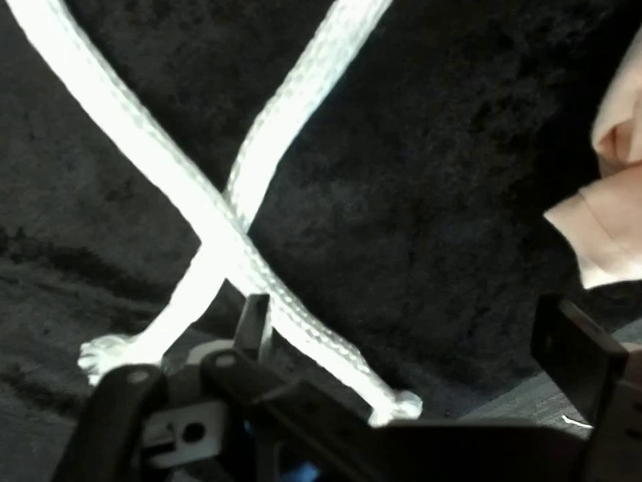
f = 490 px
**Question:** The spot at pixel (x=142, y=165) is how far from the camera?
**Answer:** 16.3 centimetres.

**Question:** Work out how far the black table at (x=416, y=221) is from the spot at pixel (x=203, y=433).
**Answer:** 10.5 centimetres.

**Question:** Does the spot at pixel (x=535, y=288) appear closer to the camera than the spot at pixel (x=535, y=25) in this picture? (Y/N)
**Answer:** N.

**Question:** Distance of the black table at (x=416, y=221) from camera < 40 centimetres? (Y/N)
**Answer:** Y.

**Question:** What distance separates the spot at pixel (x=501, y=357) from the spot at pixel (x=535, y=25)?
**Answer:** 12.9 centimetres.

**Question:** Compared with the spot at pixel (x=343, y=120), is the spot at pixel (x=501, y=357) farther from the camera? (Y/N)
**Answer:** Y.

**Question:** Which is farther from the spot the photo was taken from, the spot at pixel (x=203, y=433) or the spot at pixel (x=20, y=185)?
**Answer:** The spot at pixel (x=20, y=185).

